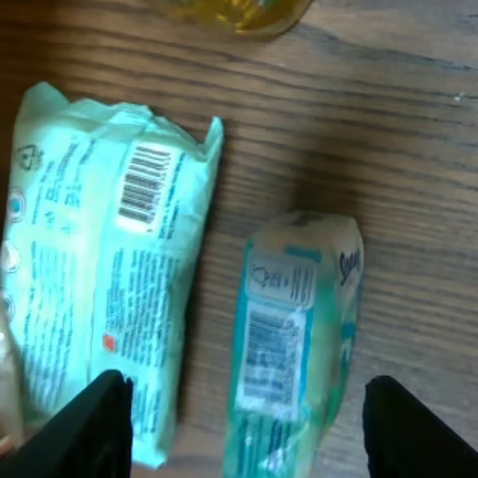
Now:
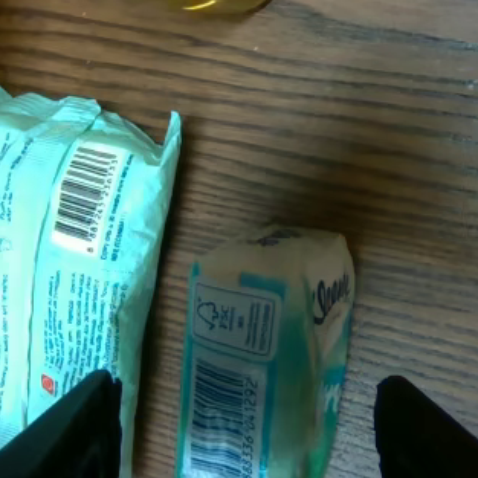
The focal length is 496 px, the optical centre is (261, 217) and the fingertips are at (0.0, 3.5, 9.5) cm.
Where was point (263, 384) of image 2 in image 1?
[303, 327]
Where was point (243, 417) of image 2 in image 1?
[287, 353]
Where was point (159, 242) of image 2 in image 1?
[203, 224]
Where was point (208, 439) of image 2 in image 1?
[258, 371]
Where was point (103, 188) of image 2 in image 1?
[160, 180]
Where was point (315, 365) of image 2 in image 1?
[339, 317]
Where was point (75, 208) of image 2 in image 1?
[137, 196]
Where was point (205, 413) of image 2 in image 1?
[257, 351]
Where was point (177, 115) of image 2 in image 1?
[218, 120]
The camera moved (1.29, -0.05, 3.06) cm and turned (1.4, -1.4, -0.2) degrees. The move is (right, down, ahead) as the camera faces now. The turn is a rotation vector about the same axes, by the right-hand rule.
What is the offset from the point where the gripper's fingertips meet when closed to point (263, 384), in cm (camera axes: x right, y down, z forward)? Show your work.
Match in image 1: (303, 327)
Lens distortion: small
Without the rotation = (303, 327) rotated by (-1.4, 1.4, 0.2) degrees = (315, 340)
Parallax in x = 315 − 263 = 52 px
Pixels from centre = 315 − 261 = 54 px
Depth = (focal length × move right − pixels from centre × move ahead) ÷ parallax = (496 × 1.29 − 54 × 3.06) ÷ 52 = (639.84 − 165.24) ÷ 52 = 474.6 ÷ 52 = 9.1 cm
Right of the camera = (x − centre x) × depth ÷ focal length = (263 − 261) × 9.1 ÷ 496 = 0.0 cm
Down from the camera = (y − centre y) × depth ÷ focal length = (384 − 217) × 9.1 ÷ 496 = 3.1 cm
From the fingertips = (right, down, depth) − fingertips = (0.0, 3.1, 9.1) − (0.0, 3.5, 9.5) = (0.0, -0.4, -0.4) cm
Between the fingers? yes
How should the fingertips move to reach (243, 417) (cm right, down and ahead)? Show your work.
Match in image 1: (287, 353)
Lens distortion: small
Without the rotation = (287, 353) rotated by (-1.4, 1.4, 0.2) degrees = (299, 366)
Parallax in x = 299 − 243 = 56 px
Pixels from centre = 299 − 261 = 38 px
Depth = (focal length × move right − pixels from centre × move ahead) ÷ parallax = (496 × 1.29 − 38 × 3.06) ÷ 56 = (639.84 − 116.28) ÷ 56 = 523.56 ÷ 56 = 9.3 cm
Right of the camera = (x − centre x) × depth ÷ focal length = (243 − 261) × 9.3 ÷ 496 = -0.3 cm
Down from the camera = (y − centre y) × depth ÷ focal length = (417 − 217) × 9.3 ÷ 496 = 3.8 cm
From the fingertips = (right, down, depth) − fingertips = (-0.3, 3.8, 9.3) − (0.0, 3.5, 9.5) = (-0.3, 0.3, -0.2) cm
Between the fingers? yes
